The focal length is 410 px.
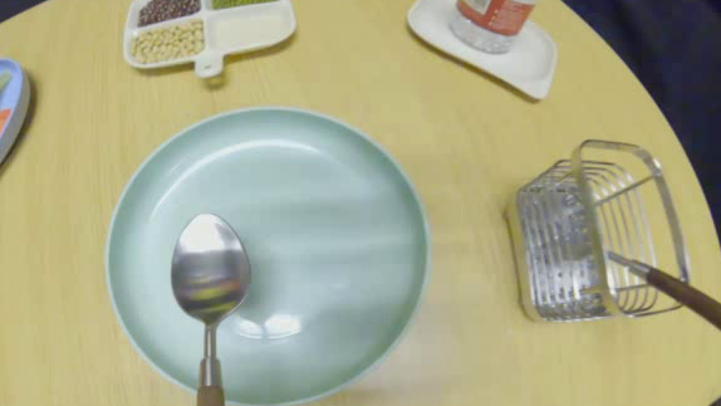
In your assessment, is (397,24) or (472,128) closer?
(472,128)

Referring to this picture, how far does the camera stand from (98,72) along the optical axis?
327 mm

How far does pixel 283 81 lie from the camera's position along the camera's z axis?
32.2 centimetres

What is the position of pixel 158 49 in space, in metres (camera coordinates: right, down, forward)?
(-0.165, -0.176, 0.320)

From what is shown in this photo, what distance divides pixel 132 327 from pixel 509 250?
0.26 metres

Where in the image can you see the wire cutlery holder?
(589, 231)

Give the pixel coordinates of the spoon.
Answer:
(211, 275)

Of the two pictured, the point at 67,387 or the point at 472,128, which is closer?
the point at 67,387

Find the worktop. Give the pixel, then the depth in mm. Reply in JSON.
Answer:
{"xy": [20, 368], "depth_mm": 204}

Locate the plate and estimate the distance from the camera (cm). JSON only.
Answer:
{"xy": [322, 181], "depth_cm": 27.6}

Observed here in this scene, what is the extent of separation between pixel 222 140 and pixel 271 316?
0.14 m

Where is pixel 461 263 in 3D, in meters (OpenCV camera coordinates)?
(0.069, 0.042, 0.266)

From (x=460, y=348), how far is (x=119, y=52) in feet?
1.40

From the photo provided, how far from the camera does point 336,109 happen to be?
31.1 centimetres

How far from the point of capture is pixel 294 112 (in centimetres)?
27.0

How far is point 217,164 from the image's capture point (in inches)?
10.77

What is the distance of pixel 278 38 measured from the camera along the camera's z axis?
32.5cm

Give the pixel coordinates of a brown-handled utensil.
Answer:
[690, 302]

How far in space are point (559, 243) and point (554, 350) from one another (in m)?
0.09

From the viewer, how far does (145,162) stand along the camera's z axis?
246mm

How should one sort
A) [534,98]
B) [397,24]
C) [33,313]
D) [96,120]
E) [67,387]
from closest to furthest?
1. [67,387]
2. [33,313]
3. [96,120]
4. [534,98]
5. [397,24]

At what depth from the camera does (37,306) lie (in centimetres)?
22.7
